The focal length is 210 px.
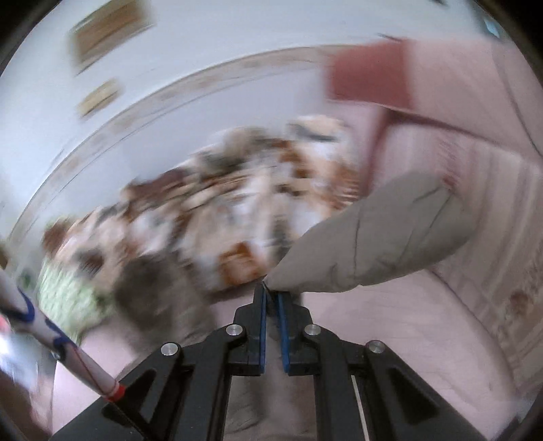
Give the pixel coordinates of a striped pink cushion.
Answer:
(475, 142)

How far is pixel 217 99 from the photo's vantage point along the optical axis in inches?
22.38

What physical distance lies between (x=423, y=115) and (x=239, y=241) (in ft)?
1.774

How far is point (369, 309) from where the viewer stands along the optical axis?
398 millimetres

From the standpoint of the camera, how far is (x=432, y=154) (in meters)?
0.312

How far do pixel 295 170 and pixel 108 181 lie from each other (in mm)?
668

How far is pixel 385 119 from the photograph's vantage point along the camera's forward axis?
1.408 feet

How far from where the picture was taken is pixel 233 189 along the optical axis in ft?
1.838

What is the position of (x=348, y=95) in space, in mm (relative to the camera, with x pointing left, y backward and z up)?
(-261, -533, 450)

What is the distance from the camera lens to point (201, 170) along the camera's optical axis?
1.811 ft

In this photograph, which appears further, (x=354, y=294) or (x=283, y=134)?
(x=283, y=134)

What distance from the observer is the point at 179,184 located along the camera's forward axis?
0.524 meters

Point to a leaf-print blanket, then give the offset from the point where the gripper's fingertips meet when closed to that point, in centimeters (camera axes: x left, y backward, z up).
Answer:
(238, 217), offset (7.6, -37.9, 7.7)

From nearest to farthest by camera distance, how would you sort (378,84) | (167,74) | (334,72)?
1. (378,84)
2. (167,74)
3. (334,72)

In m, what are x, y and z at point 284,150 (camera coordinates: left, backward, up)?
(-0.047, -0.575, 0.244)

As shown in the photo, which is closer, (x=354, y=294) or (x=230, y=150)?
(x=354, y=294)

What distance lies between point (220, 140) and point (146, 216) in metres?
0.308

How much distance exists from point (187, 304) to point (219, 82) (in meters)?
0.662

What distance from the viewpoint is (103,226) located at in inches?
20.49
